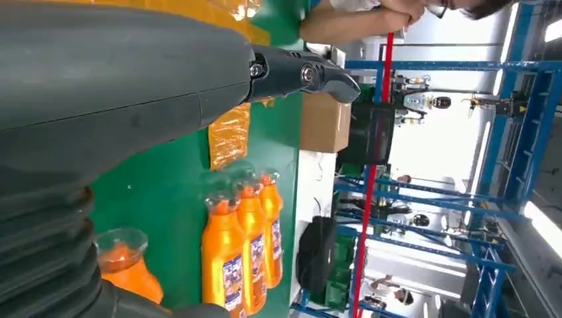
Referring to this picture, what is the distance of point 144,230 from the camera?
1.218ft

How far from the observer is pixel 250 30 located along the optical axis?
0.560 meters
